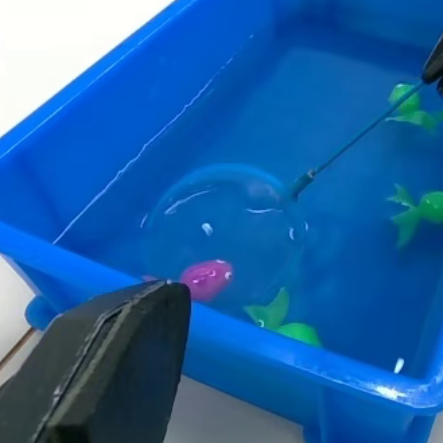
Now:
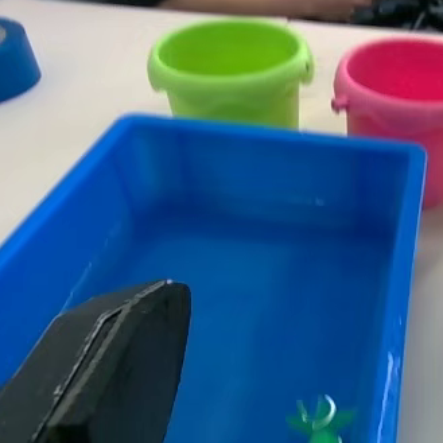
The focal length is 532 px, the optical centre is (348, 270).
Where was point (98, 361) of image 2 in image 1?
on the gripper
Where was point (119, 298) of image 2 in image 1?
on the gripper
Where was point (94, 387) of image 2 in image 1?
on the gripper
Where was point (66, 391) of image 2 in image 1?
on the gripper
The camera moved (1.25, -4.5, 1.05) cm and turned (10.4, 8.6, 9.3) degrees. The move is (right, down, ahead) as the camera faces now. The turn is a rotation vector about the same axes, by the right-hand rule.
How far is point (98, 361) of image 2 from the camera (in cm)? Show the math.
Match in image 1: it moves with the camera, so can't triangulate
Estimated depth ≈ 6.4 cm
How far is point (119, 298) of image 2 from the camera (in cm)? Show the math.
Match in image 1: it moves with the camera, so can't triangulate
Estimated depth ≈ 7.7 cm
